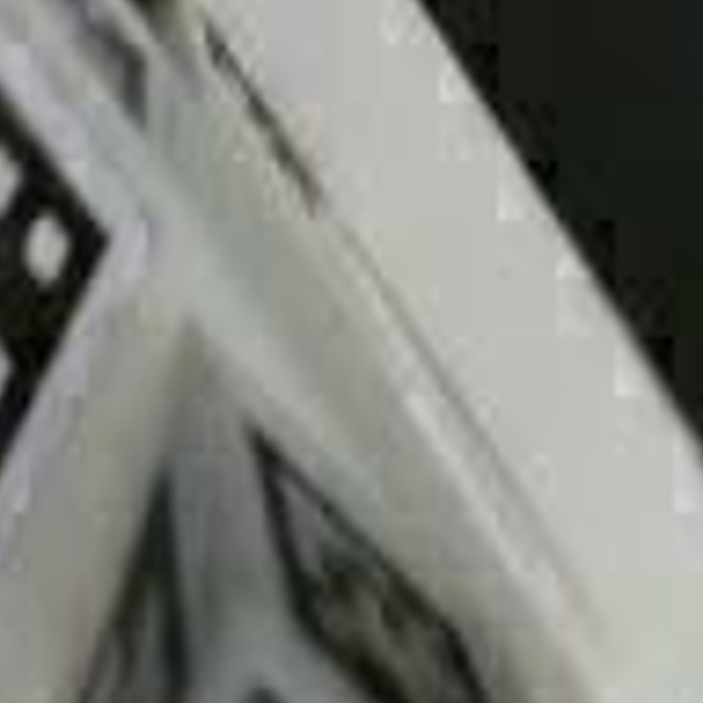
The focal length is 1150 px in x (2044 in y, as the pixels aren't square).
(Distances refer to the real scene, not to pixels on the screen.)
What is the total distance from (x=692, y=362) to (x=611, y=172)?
26 mm

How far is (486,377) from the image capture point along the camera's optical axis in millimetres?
181

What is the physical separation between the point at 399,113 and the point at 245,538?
0.320ft

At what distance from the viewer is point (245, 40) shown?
164 mm

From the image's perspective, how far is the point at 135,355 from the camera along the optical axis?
102mm

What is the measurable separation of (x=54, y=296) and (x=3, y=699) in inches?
0.89

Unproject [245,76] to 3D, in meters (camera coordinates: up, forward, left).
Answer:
(0.022, 0.166, 0.015)

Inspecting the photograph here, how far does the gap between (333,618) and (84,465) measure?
3.3 cm

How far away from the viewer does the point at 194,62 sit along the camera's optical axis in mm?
162

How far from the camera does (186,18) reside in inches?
6.49

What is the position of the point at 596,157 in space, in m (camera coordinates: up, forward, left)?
(0.019, 0.206, -0.042)

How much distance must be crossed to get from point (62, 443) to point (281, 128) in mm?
71

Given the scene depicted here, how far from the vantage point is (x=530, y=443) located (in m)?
0.185

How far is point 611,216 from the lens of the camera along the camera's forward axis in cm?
20.8

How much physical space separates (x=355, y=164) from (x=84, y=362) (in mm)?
75

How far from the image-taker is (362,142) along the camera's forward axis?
0.170 metres

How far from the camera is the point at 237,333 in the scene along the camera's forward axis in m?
0.104

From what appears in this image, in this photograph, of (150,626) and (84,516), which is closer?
(150,626)

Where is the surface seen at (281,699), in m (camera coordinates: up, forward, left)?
(-0.011, 0.068, 0.004)
